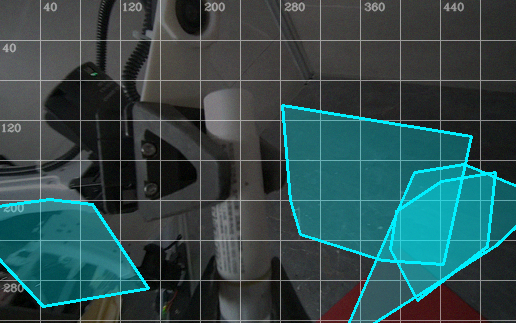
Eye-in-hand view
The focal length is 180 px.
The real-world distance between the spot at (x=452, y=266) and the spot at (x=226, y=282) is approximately 33 cm.
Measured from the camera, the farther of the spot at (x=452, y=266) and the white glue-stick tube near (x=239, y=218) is the spot at (x=452, y=266).
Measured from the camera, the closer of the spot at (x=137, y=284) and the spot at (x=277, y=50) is the spot at (x=137, y=284).
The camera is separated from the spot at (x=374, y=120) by 42 cm.
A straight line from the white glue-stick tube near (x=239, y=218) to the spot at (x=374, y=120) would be 47 cm long.
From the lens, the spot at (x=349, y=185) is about 37 cm away.
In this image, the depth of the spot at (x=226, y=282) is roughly 7 cm.
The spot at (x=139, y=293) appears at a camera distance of 60 cm.
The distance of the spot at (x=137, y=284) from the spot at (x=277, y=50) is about 81 cm.
